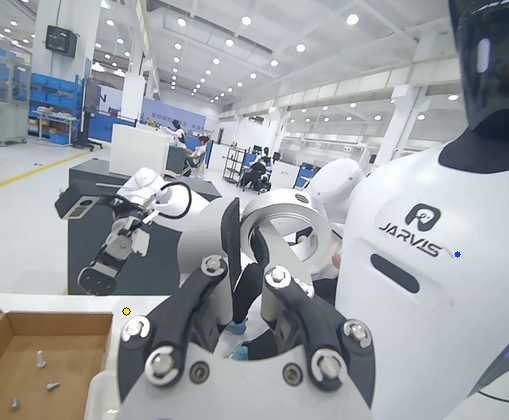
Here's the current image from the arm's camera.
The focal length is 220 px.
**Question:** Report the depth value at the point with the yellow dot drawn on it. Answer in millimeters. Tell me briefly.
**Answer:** Roughly 580 millimeters from the viewpoint.

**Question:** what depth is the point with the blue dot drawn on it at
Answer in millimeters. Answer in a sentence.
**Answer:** That's 214 millimeters.

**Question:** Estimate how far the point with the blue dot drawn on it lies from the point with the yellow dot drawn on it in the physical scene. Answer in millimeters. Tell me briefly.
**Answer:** Somewhere around 712 millimeters.

